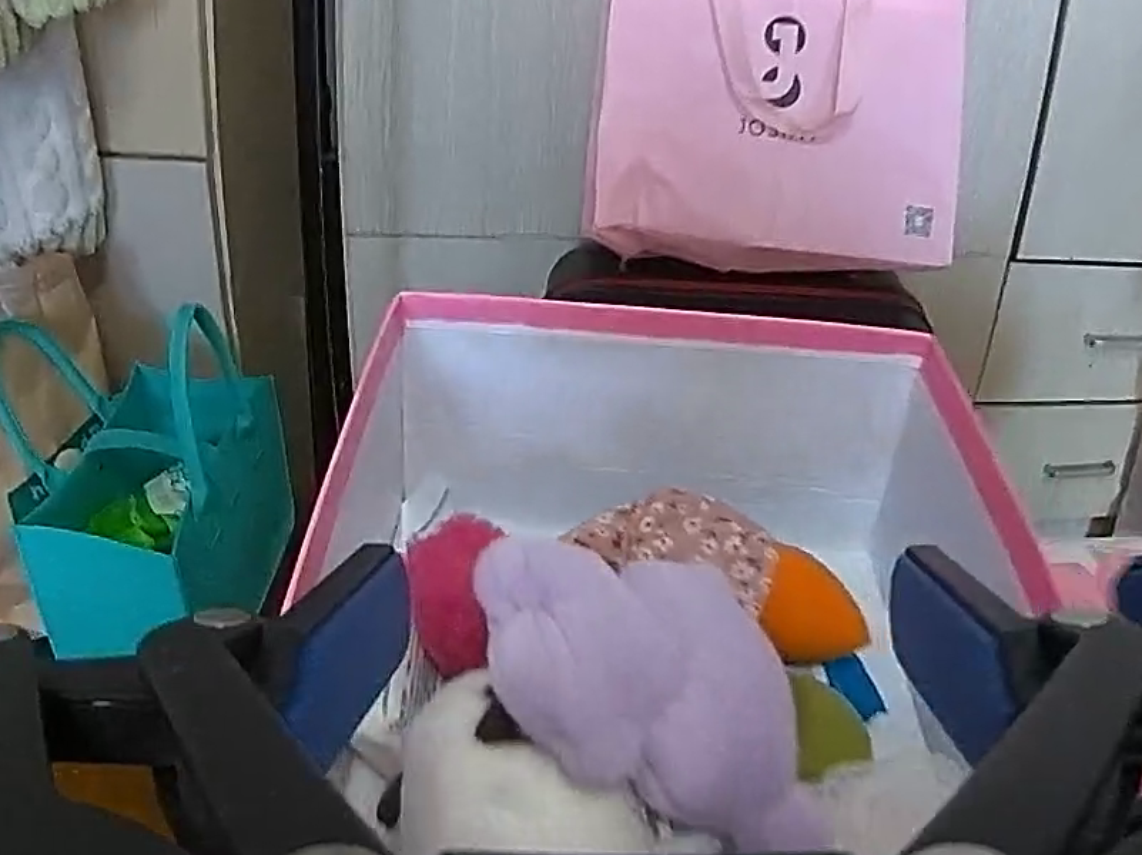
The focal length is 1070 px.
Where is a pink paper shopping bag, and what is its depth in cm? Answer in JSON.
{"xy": [773, 109], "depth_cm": 88.4}
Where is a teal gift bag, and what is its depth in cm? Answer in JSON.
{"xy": [218, 540], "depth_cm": 90.0}
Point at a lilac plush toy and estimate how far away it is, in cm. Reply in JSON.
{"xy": [639, 674], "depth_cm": 24.4}
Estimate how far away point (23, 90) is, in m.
0.94
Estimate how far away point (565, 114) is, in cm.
99.4
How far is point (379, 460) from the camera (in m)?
0.36
